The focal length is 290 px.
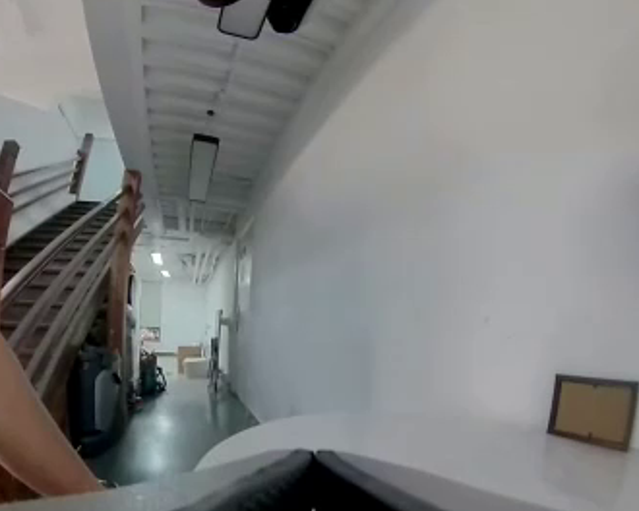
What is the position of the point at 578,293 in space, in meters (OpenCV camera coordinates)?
(0.481, 0.051, 0.441)

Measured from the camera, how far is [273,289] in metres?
2.235

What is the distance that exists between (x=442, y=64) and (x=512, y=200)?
54.7 centimetres

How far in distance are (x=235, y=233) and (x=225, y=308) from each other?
1.077 meters

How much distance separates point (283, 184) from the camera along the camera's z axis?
7.552 ft

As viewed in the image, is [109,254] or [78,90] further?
[78,90]

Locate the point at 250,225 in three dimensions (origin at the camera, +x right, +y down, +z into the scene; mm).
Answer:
(-770, -348, 3280)

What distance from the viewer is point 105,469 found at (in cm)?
128.3

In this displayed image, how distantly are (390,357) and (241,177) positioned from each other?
297.2cm

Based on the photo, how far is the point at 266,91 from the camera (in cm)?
209.6

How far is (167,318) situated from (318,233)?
3.236 m

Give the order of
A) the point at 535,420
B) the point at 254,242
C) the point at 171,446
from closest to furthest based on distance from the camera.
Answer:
the point at 535,420 < the point at 171,446 < the point at 254,242

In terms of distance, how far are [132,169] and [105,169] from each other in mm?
2423

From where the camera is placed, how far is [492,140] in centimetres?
66.8

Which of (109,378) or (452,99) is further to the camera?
(109,378)

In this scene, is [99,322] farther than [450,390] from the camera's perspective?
Yes

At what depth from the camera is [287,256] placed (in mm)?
2017

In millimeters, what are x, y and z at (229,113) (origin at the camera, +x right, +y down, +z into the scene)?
(-726, -1188, 2305)

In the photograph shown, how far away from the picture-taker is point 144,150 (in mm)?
2424

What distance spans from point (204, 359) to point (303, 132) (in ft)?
10.736

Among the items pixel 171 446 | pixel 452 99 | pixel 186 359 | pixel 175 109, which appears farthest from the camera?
pixel 186 359

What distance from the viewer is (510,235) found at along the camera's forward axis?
59.9 centimetres

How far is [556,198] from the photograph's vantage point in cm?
50.8
